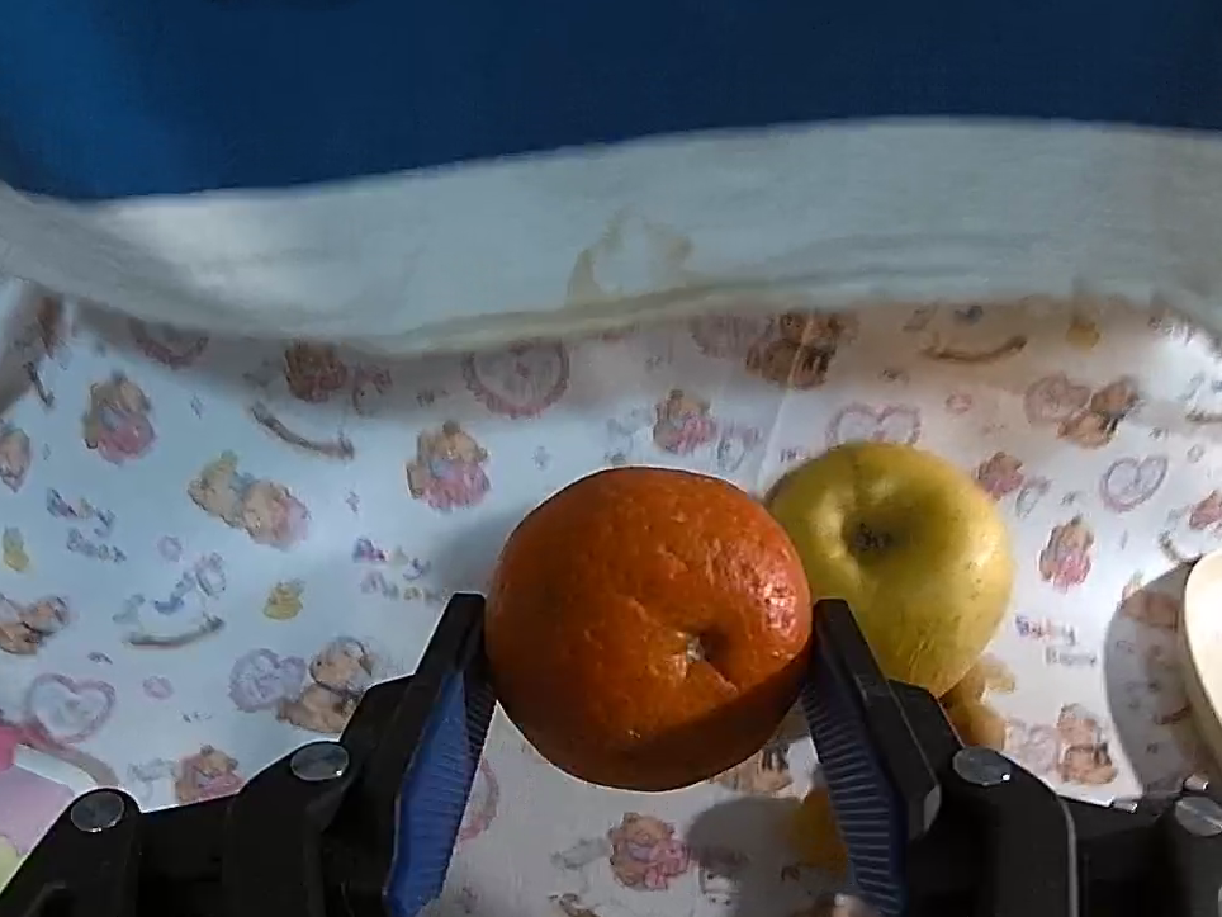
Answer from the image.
1. From the camera's point of view, is the bear-print cloth at (162, 548) or the yellow apple at (895, 530) farther away?
the bear-print cloth
2. width of the dimpled orange at (648, 610)?
45 millimetres
3. Looking at this photo, what's the depth of the dimpled orange at (648, 610)?
98 millimetres
